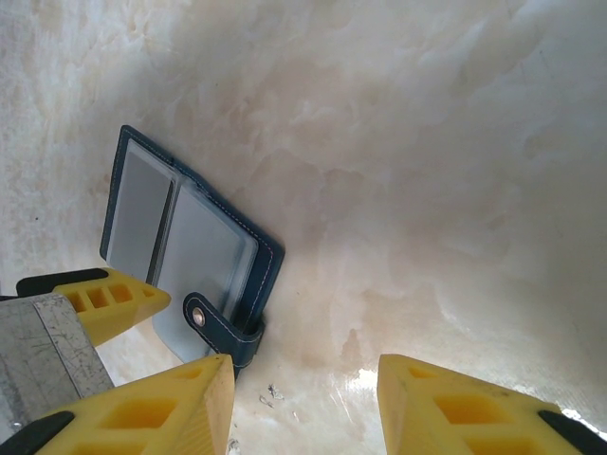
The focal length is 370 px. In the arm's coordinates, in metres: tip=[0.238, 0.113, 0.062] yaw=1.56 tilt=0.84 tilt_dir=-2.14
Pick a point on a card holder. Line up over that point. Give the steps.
Card holder: at (174, 234)
Going straight down, the gripper lands at: (407, 325)
Gap right in the image ≈ -0.140 m
Gap up in the image ≈ 0.027 m
Image right, in the arm's axes = (cos(yaw), sin(yaw)) = (cos(1.56), sin(1.56)) = (0.011, 1.000)
Image up, in the arm's axes = (-sin(yaw), cos(yaw)) = (-1.000, 0.011)
Move = gap right × image right + gap up × image up = -0.140 × (0.011, 1.000) + 0.027 × (-1.000, 0.011) = (-0.029, -0.140) m
Goal = tip + move = (0.238, 0.113) + (-0.029, -0.140) = (0.209, -0.027) m
Length of the move = √((-0.029)² + (-0.140)²) = 0.143 m
Already lined up (within 0.02 m)? 0.143 ≥ 0.02, so no
